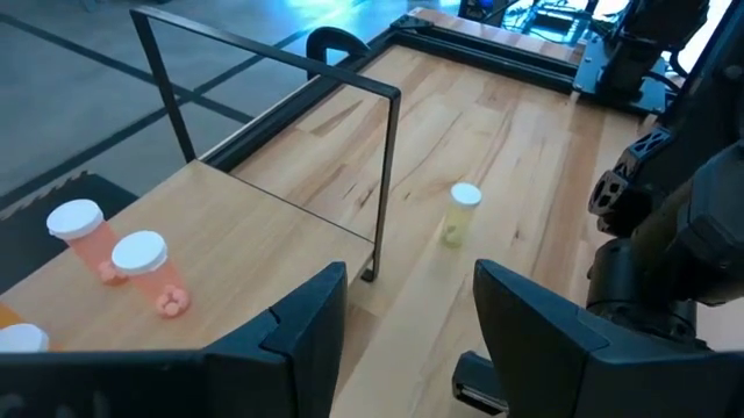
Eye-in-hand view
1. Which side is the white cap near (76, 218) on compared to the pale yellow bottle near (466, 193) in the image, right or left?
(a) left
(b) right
(a) left
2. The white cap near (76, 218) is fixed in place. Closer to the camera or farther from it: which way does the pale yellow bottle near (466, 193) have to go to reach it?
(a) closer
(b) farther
(a) closer
